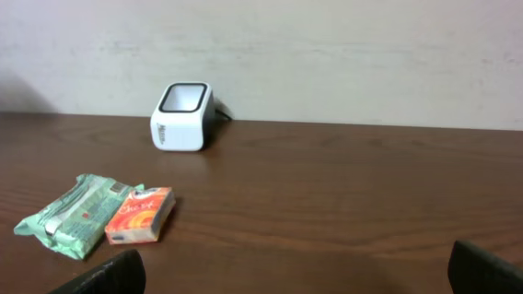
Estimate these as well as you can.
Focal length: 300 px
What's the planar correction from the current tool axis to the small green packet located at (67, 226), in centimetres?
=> Go 23.5 centimetres left and 11.6 centimetres down.
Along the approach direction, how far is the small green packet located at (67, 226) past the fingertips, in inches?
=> It's 7.1 inches.
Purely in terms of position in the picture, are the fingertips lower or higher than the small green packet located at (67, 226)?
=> The fingertips are lower in the picture.
